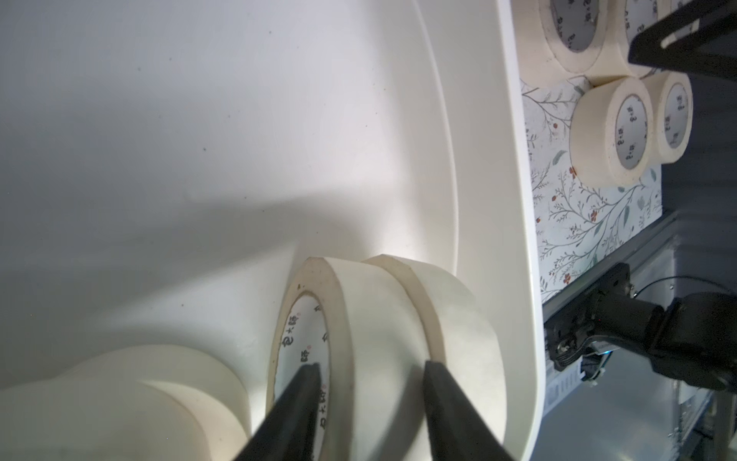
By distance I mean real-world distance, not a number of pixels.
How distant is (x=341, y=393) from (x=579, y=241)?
15.31 inches

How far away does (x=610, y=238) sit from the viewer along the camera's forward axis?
37.5 centimetres

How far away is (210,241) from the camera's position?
15.4 centimetres

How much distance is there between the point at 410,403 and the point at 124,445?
0.366 feet

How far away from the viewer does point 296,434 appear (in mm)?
69

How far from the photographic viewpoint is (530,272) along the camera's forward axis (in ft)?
0.50

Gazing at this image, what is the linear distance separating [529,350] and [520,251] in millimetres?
63

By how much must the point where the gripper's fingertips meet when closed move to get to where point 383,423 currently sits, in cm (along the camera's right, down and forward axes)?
(0.4, 0.2, -2.0)

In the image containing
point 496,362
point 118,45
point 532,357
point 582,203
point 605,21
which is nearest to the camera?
point 496,362

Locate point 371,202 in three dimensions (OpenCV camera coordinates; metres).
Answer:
(0.003, -0.019, 0.196)

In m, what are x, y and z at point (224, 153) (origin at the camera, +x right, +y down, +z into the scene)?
(-0.085, -0.042, 0.153)

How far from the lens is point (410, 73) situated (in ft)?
0.58

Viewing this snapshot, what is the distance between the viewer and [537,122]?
282mm

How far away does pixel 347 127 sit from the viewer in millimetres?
183

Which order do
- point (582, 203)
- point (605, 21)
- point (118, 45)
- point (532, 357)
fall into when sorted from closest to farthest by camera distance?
point (118, 45) < point (532, 357) < point (605, 21) < point (582, 203)

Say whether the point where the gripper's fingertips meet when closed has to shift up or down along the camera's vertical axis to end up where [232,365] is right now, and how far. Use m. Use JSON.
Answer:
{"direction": "down", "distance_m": 0.031}

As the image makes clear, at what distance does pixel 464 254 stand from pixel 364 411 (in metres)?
0.14

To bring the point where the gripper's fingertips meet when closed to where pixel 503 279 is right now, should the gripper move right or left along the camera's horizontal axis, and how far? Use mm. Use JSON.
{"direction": "right", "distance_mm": 88}

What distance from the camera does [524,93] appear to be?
269 millimetres

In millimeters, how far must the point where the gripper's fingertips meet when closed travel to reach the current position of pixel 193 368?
105

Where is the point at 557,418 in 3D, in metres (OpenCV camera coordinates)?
(0.251, 0.233, 0.341)

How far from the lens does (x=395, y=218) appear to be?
206 mm

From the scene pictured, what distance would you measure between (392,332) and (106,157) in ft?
0.53

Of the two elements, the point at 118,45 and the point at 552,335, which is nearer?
the point at 118,45

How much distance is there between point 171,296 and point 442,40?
0.21 meters

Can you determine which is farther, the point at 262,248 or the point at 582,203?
the point at 582,203

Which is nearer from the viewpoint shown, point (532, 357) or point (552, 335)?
point (532, 357)
